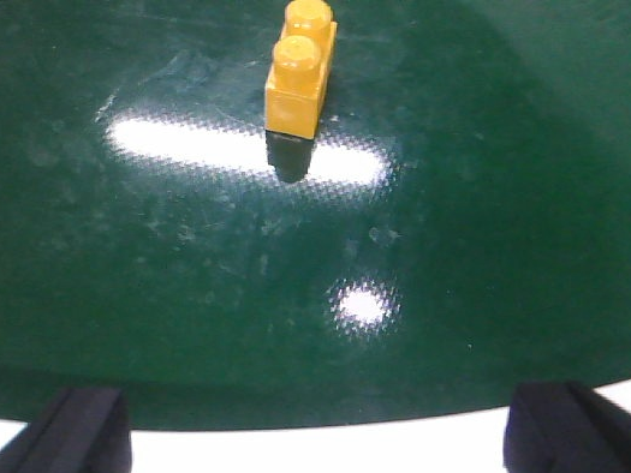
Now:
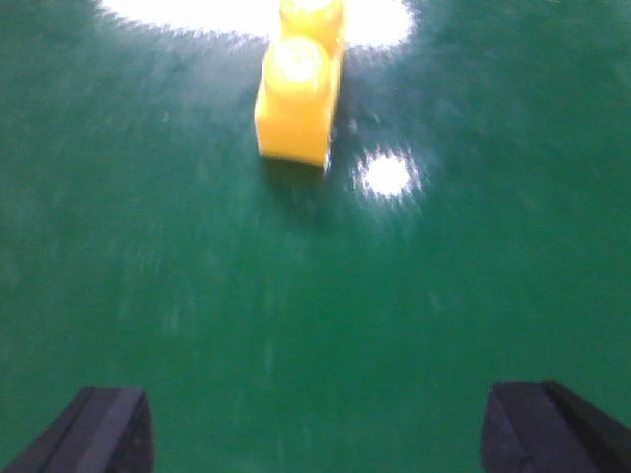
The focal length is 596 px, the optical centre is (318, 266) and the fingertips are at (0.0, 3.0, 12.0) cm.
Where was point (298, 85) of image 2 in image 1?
[298, 62]
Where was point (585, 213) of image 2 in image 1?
[504, 182]
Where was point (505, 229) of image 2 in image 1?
[445, 189]
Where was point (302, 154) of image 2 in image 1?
[297, 130]
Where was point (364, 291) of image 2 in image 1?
[340, 224]
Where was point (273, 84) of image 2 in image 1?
[280, 61]
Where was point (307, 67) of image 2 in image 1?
[305, 51]
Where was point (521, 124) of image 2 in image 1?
[456, 123]
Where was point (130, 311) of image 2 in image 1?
[159, 225]
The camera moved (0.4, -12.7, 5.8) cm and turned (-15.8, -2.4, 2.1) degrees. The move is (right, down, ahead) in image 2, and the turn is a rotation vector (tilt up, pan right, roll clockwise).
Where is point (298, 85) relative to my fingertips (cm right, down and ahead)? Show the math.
Same point in image 1: (298, 62)
Lens distortion: small
Corrected for the turn = (298, 62) rotated by (15.8, 2.4, -2.1) degrees = (310, -146)
Parallax in y = -146 − 85 = -231 px
Pixels from centre = -146 − 266 = -412 px
Depth = (focal length × move down − pixels from centre × move ahead) / parallax = (596 × (-12.7) − (-412) × 5.8) / (-231) = (-7569.2 − (-2389.6)) / (-231) = -5179.6 / (-231) = 22.4 cm
Right of the camera = (x − centre x) × depth / focal length = (298 − 318) × 22.4 / 596 = -0.8 cm
Down from the camera = (y − centre y) × depth / focal length = (85 − 266) × 22.4 / 596 = -6.8 cm
Offset = (right, down, depth) − fingertips = (-0.8, -6.8, 22.4) − (0.0, 3.0, 12.0) = (-0.8, -9.8, 10.4) cm
Between the fingers? no
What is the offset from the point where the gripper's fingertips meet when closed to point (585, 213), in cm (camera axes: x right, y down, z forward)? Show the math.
Same point in image 1: (504, 182)
Lens distortion: small
Corrected for the turn = (504, 182) rotated by (15.8, 2.4, -2.1) degrees = (542, -8)
Parallax in y = -8 − 213 = -221 px
Pixels from centre = -8 − 266 = -274 px
Depth = (focal length × move down − pixels from centre × move ahead) / parallax = (596 × (-12.7) − (-274) × 5.8) / (-221) = (-7569.2 − (-1589.2)) / (-221) = -5980 / (-221) = 27.1 cm
Right of the camera = (x − centre x) × depth / focal length = (585 − 318) × 27.1 / 596 = 12.1 cm
Down from the camera = (y − centre y) × depth / focal length = (213 − 266) × 27.1 / 596 = -2.4 cm
Offset = (right, down, depth) − fingertips = (12.1, -2.4, 27.1) − (0.0, 3.0, 12.0) = (12.1, -5.4, 15.1) cm
Between the fingers? no
